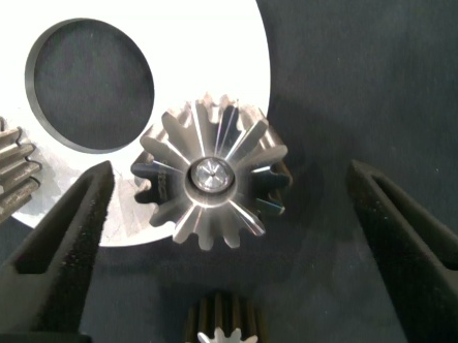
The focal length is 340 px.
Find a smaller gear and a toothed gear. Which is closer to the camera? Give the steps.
Smaller gear: pixel (222, 315), depth ≈ 15.8 cm
Toothed gear: pixel (209, 163), depth ≈ 10.7 cm
Comparison: 10.7 < 15.8
Answer: toothed gear
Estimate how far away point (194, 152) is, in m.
0.10
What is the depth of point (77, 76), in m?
0.13
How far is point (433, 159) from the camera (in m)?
0.14
